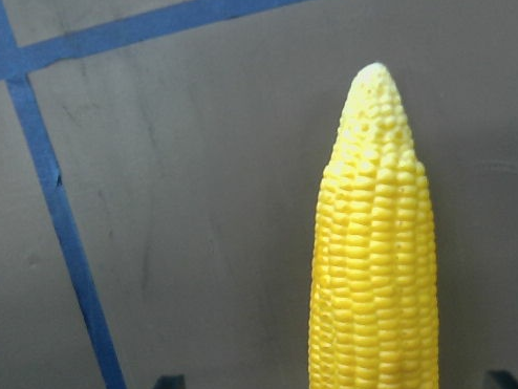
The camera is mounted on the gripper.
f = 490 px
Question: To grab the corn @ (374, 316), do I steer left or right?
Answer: Right

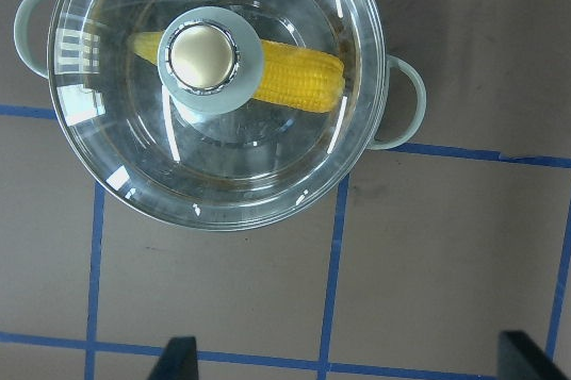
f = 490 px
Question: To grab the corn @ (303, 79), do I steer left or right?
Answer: Left

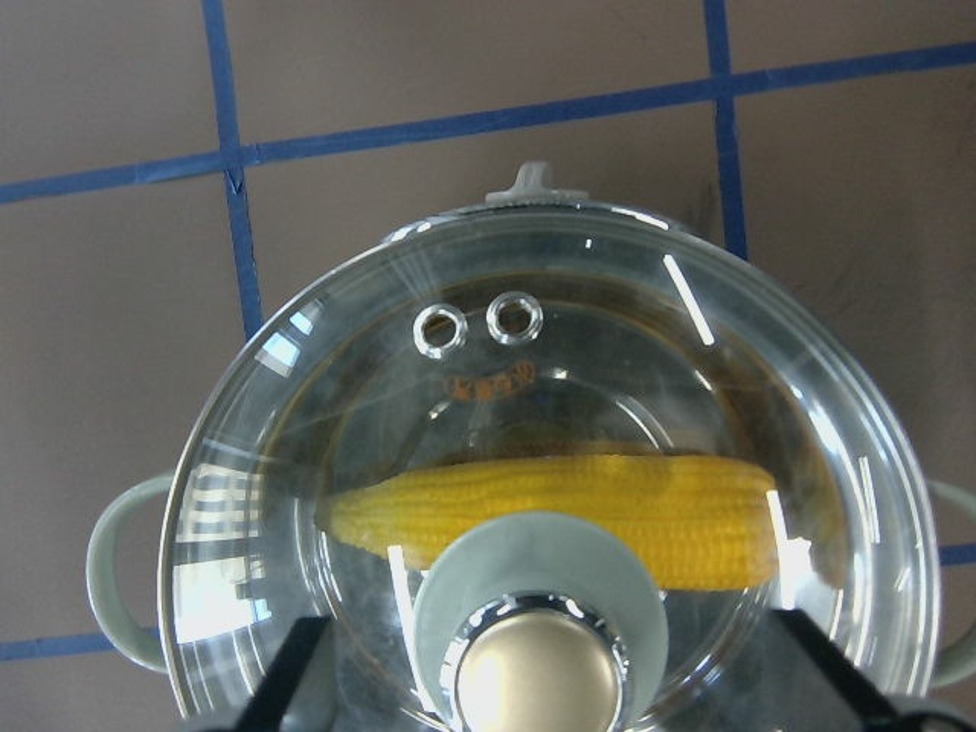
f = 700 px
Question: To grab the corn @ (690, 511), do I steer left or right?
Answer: Right

